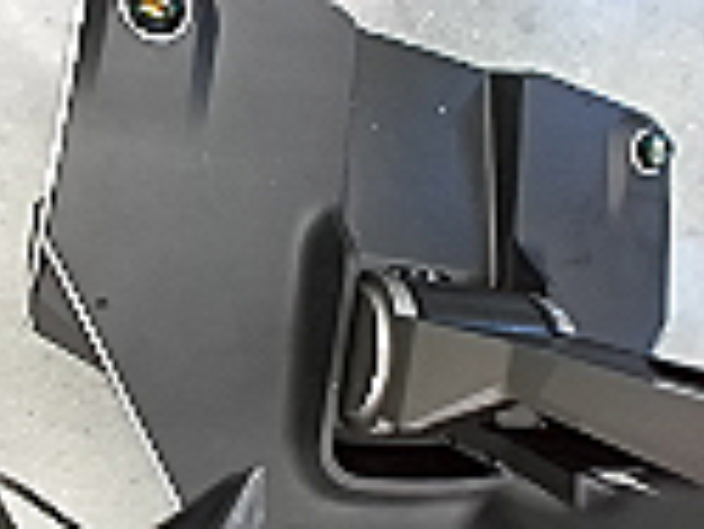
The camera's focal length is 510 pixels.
**What's the z-distance of the spot at pixel (132, 36) from the camera?**
382 millimeters

**How much farther off is the spot at pixel (475, 188) than the spot at pixel (109, 104)?**
176 millimeters

**How far away from the viewer does the spot at pixel (267, 396) sit?**
395 millimeters

**From this vantage point, how far off is the spot at pixel (115, 30)?**
378 millimeters

**Checking: how far is the spot at pixel (554, 379) from my camera right now?**
254 millimeters

**What's the camera depth reading for the spot at pixel (188, 30)?**
396 millimeters

